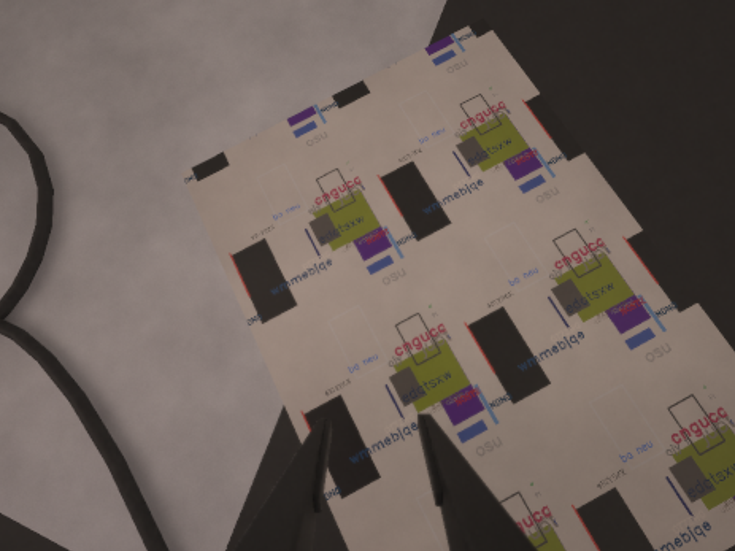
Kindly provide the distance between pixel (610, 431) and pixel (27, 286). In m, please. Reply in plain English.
The straight-line distance between pixel (610, 431) and pixel (27, 286) is 0.322 meters.

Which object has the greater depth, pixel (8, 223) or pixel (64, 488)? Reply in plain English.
In terms of distance to the camera, between pixel (8, 223) and pixel (64, 488) the larger belongs to pixel (8, 223).

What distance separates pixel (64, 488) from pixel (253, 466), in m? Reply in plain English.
From pixel (64, 488) to pixel (253, 466) it is 0.100 meters.

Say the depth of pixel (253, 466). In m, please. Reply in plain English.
The depth of pixel (253, 466) is 0.153 meters.

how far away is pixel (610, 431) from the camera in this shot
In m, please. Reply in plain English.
The picture puts pixel (610, 431) at a depth of 0.145 meters.

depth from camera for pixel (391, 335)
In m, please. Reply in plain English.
Pixel (391, 335) has a depth from the camera of 0.162 meters.

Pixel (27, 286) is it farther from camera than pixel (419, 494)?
yes

